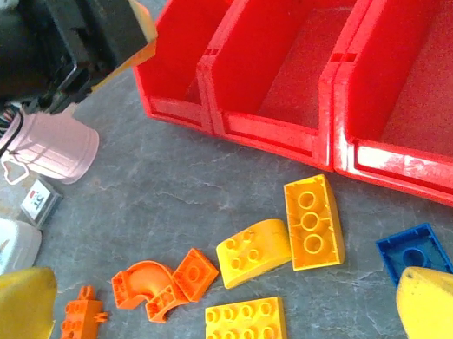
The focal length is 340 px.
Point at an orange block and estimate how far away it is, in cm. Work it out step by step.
Position in the image: (197, 272)
Edge pixels: (183, 291), (206, 259)
Span in the image = sqrt((206 - 183)^2 + (291 - 259)^2) = 39 px
Physical span ≈ 3.5 cm
Distance = focal length * physical span / span in the image = 340 * 3.5 / 39 = 30.5 cm
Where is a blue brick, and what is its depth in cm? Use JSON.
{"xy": [415, 246], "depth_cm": 20.5}
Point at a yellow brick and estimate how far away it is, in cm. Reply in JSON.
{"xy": [249, 324], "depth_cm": 24.3}
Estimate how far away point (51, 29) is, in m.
0.201
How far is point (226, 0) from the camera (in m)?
0.398
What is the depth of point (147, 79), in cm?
37.6
